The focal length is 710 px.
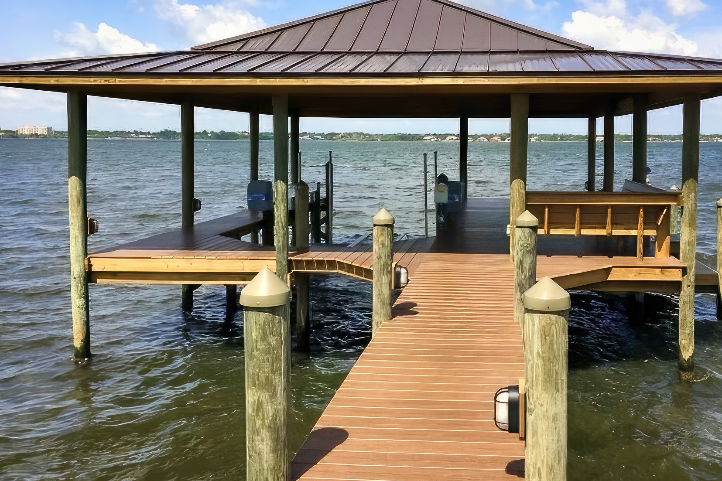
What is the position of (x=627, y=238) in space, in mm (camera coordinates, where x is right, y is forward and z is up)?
(5519, 14537, 45)

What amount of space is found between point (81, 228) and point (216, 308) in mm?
5648

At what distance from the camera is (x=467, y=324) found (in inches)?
339

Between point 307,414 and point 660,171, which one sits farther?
point 660,171

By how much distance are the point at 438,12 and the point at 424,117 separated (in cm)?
582

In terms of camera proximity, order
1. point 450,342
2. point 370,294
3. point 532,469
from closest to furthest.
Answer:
point 532,469 < point 450,342 < point 370,294

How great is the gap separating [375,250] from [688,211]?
17.4 feet

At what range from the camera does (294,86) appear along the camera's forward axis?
10452 mm

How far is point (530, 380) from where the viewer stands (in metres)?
4.33

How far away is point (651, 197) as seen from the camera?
10.8 m

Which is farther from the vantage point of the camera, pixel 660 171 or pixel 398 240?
pixel 660 171

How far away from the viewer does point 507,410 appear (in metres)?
4.75

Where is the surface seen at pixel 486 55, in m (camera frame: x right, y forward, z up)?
(2.30, 12.93, 3.40)

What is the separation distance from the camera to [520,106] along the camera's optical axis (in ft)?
36.7

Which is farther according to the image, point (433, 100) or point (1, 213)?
point (1, 213)

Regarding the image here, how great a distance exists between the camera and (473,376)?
690 cm

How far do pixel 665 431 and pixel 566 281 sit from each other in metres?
2.41

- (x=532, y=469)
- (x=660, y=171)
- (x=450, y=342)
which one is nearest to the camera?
(x=532, y=469)

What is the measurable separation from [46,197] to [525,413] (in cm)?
4555

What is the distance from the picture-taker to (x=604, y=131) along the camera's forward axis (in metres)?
17.5

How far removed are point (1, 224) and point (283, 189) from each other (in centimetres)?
2591

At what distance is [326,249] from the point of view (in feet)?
41.5

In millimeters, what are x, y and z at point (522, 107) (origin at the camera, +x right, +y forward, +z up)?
(2571, 11197, 2120)
